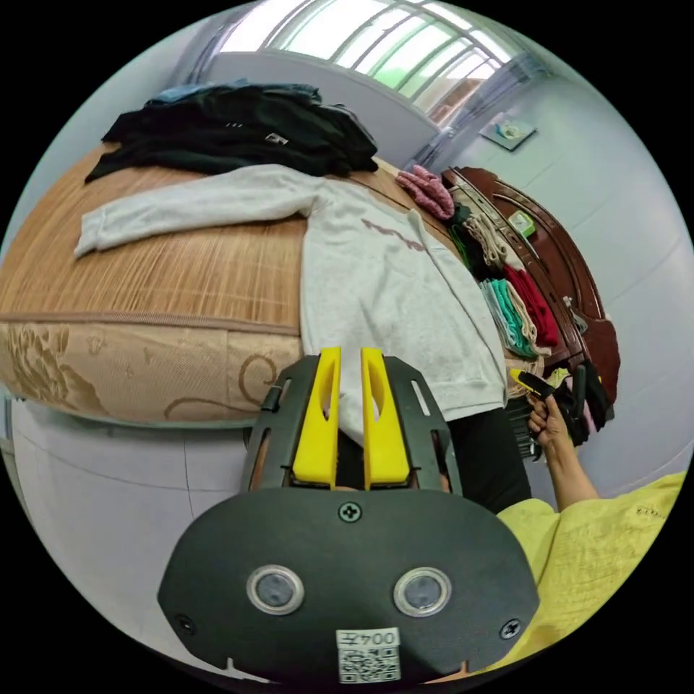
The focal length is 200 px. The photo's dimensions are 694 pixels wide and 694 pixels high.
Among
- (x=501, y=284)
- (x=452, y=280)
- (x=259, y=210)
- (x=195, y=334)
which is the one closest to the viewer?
(x=195, y=334)

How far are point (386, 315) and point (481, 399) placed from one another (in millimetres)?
379

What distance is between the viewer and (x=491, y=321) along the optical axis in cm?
68.3

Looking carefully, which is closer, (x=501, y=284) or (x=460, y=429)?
(x=460, y=429)

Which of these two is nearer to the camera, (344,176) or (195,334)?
(195,334)

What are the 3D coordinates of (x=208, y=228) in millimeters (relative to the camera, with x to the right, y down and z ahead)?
(-305, -270, 323)

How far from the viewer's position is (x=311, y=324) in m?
0.338

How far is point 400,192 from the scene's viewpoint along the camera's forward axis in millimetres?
1123

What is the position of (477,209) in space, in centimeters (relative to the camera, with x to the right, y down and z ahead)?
(127.4, -146.8, 150.5)

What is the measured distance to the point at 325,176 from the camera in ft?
2.261

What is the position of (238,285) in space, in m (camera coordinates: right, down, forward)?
(-0.198, -0.123, 0.315)

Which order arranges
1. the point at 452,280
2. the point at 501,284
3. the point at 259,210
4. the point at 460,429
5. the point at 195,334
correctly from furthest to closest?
1. the point at 501,284
2. the point at 452,280
3. the point at 460,429
4. the point at 259,210
5. the point at 195,334

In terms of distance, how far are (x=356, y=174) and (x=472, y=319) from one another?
98.3 cm

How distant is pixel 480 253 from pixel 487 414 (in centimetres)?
105.6

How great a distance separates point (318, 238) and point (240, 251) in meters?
0.204

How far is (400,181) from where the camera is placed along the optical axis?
1.202m

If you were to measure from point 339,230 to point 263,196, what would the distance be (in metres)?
0.235

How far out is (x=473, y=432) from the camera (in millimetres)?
491

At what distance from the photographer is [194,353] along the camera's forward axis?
0.255 meters

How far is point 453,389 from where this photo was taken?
1.614ft

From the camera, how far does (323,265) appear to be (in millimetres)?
427

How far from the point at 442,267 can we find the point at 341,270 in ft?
1.696

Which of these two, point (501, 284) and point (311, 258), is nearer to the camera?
point (311, 258)
